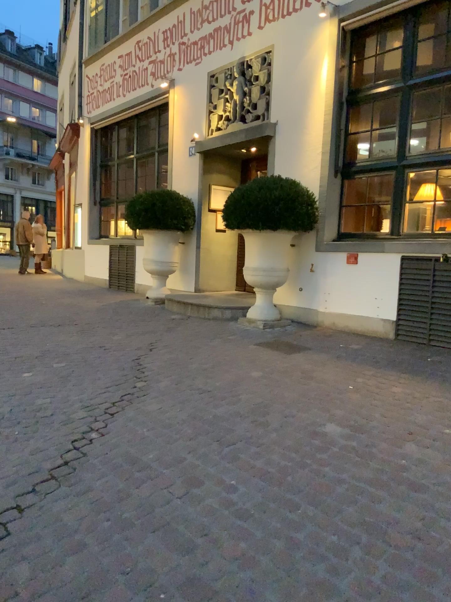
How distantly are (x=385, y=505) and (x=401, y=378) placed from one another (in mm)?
1788

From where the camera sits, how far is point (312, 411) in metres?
3.18

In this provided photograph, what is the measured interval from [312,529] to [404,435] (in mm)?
1047

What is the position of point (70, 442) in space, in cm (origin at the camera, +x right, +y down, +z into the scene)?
(-87, 84, 283)

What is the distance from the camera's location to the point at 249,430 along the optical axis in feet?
9.59

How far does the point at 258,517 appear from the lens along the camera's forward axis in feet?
6.80

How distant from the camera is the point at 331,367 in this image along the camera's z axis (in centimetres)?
411

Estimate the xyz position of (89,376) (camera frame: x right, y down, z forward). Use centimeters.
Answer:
(-108, 65, 398)

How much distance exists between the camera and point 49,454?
8.84 ft

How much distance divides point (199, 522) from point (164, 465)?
527 millimetres

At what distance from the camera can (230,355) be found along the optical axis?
4531 millimetres

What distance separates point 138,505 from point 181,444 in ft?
1.95

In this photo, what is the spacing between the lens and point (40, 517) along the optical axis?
2143mm

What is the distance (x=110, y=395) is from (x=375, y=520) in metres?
2.11

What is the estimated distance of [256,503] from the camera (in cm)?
217

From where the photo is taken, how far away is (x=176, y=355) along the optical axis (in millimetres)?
4539

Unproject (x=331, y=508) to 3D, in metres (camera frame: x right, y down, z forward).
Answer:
(0.45, 0.91, 2.12)
